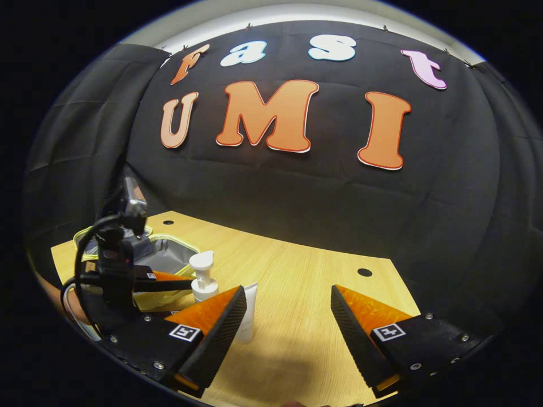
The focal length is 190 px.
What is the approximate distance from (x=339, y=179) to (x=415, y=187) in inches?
10.68

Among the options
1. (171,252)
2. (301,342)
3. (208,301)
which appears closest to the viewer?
(208,301)

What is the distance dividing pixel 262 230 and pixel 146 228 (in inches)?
17.31

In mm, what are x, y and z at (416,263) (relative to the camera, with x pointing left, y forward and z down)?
(-574, 518, 273)

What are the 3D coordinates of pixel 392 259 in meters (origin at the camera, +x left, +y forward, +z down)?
(-0.465, 0.560, 0.248)

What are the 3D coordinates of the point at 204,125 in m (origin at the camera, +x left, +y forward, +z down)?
(0.278, 0.639, -0.359)

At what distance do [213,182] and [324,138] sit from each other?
45.7cm

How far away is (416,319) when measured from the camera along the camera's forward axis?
0.055 m

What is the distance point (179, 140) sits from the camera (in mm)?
689

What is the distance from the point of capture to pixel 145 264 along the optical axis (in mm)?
399

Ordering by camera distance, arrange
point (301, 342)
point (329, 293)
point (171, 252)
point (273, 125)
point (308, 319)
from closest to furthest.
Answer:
point (301, 342)
point (308, 319)
point (329, 293)
point (171, 252)
point (273, 125)

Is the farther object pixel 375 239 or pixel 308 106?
pixel 375 239

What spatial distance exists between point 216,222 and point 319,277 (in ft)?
1.633

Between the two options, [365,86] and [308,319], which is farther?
[365,86]

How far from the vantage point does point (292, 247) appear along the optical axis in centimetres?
65.4

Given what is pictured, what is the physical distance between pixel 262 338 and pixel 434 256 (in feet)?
2.334

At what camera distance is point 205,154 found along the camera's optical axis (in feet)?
2.205

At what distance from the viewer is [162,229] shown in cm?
65.8

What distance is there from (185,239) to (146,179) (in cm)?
54.4

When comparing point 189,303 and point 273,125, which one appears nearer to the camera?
point 189,303

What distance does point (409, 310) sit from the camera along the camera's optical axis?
11.46 inches

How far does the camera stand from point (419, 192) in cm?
45.9

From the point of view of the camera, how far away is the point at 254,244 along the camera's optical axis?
0.650m
